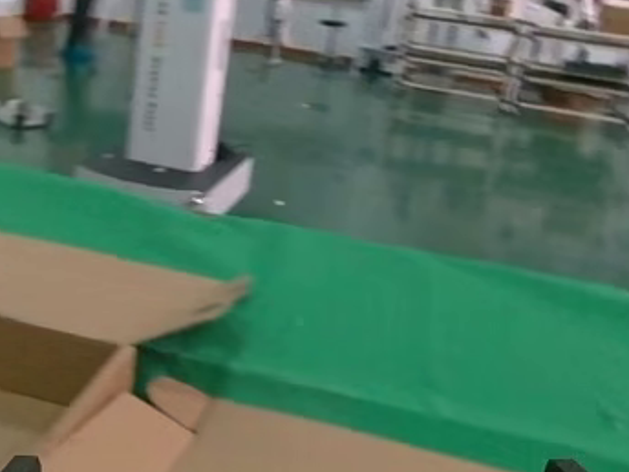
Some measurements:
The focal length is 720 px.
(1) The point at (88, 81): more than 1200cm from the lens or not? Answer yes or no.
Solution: no
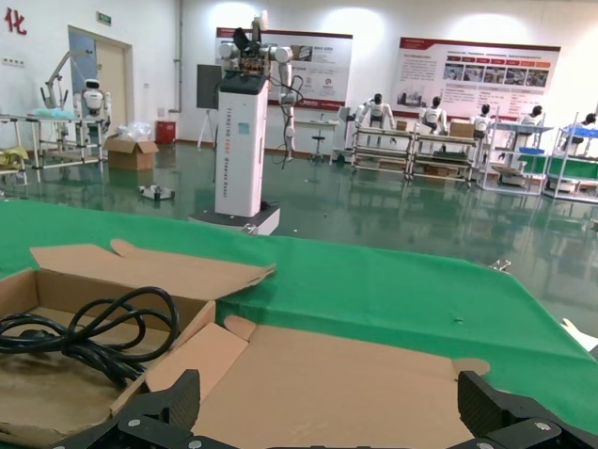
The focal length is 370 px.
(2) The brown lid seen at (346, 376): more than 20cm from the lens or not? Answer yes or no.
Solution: yes
